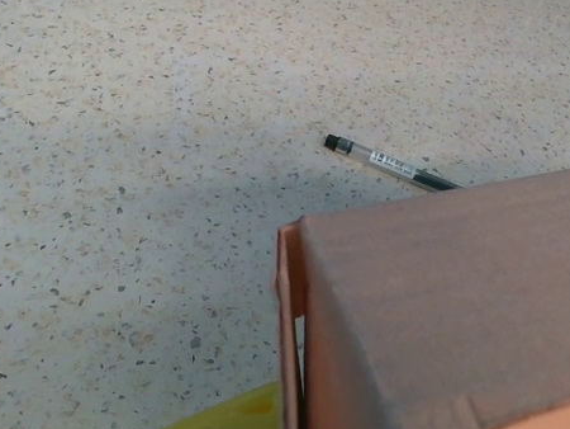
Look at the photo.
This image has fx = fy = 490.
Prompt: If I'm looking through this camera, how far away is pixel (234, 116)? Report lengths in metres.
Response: About 0.281 metres.

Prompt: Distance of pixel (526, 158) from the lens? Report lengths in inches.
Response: 12.1 inches.

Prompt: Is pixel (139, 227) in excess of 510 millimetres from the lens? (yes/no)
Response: No.

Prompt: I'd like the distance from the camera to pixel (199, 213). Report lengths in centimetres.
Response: Maybe 23.7 centimetres.

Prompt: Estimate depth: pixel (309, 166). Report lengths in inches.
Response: It's roughly 10.6 inches from the lens.

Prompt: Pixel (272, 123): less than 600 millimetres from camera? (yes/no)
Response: Yes.

